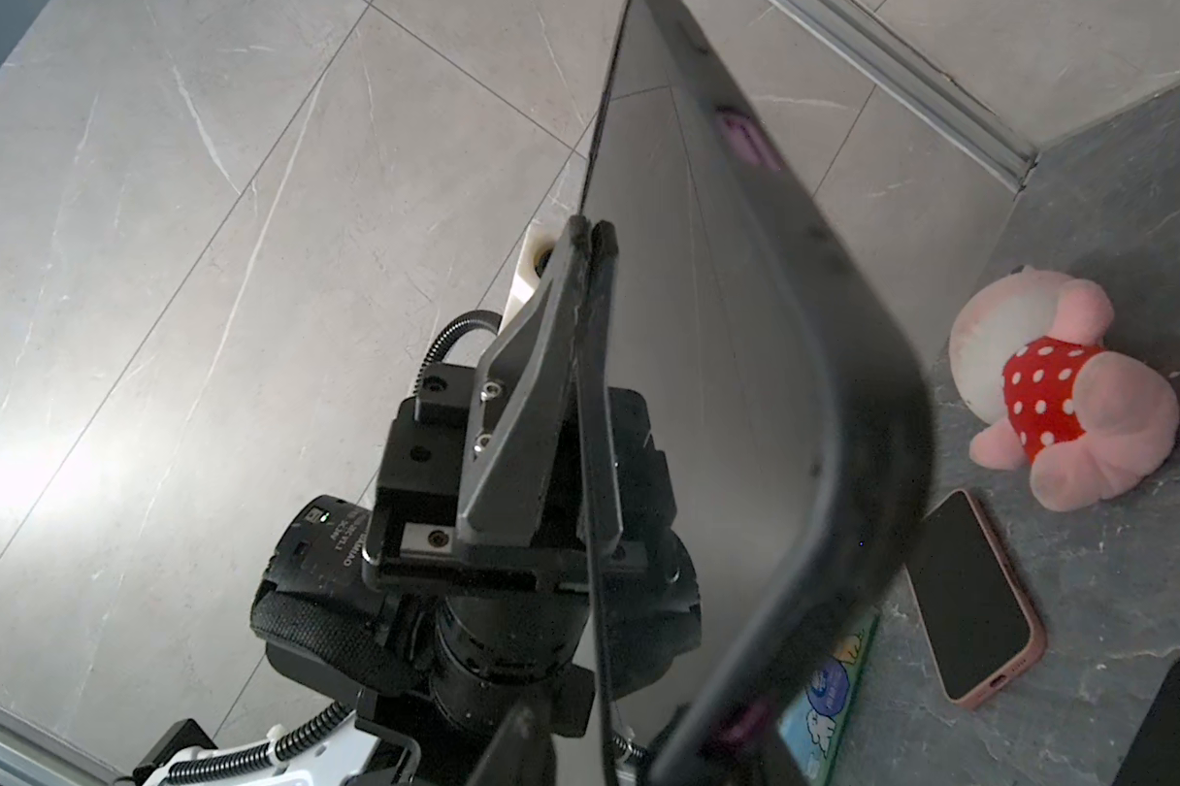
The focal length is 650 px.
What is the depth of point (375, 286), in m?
0.674
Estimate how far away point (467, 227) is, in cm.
69.1
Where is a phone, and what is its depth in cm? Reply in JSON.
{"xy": [985, 633], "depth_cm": 41.6}
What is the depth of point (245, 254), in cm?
65.8
